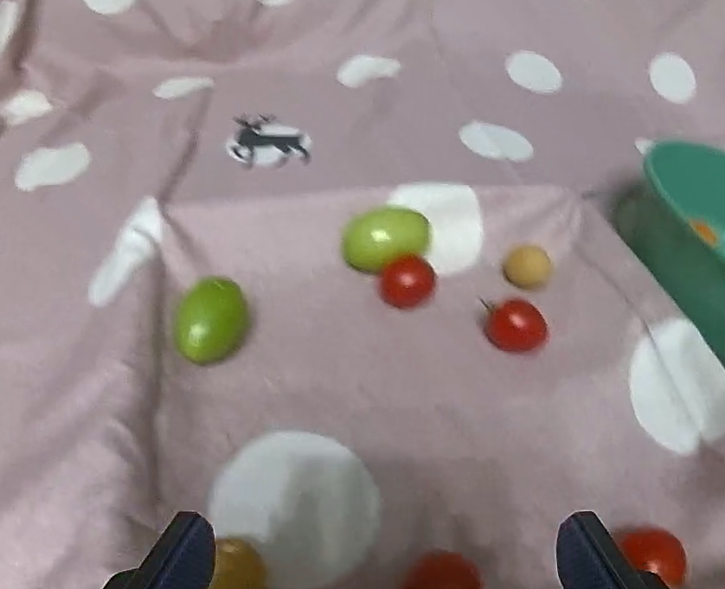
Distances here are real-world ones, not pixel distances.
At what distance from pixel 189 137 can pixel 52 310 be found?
203 millimetres

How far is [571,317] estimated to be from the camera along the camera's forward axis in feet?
0.932

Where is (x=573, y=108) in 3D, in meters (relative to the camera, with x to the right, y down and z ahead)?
(0.232, -0.218, 0.546)

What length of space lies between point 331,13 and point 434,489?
1.799 ft

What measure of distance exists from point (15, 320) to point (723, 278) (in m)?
0.390

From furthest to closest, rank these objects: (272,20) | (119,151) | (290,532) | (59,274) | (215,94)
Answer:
(272,20) > (215,94) > (119,151) > (59,274) > (290,532)

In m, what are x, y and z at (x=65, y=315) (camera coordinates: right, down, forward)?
(-0.168, 0.006, 0.269)

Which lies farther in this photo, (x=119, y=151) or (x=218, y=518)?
(x=119, y=151)

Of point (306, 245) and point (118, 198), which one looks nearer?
point (306, 245)

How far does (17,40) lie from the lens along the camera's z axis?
0.465m

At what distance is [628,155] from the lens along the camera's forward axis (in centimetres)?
48.4

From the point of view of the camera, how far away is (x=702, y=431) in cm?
21.7

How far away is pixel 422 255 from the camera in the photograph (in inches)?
12.17

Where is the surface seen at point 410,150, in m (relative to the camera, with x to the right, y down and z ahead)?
(0.038, -0.120, 0.430)

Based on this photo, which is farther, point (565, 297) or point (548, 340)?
point (565, 297)

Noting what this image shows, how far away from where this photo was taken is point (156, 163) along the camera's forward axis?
15.12 inches

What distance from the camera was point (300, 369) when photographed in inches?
9.97

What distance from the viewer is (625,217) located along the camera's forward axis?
1.162 ft

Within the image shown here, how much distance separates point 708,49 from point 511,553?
0.713m

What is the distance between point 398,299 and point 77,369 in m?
0.166

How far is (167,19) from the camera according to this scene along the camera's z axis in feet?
1.719

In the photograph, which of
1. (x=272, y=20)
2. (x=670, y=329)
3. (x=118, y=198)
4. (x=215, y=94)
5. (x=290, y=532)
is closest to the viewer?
(x=290, y=532)

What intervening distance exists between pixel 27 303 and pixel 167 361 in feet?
0.389
